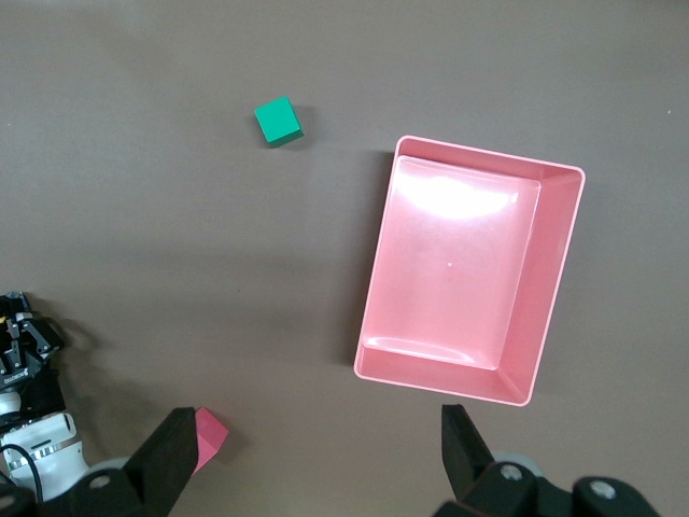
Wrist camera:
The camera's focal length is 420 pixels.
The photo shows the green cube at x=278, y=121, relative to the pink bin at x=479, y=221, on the left.
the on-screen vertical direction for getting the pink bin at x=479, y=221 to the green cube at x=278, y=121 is up
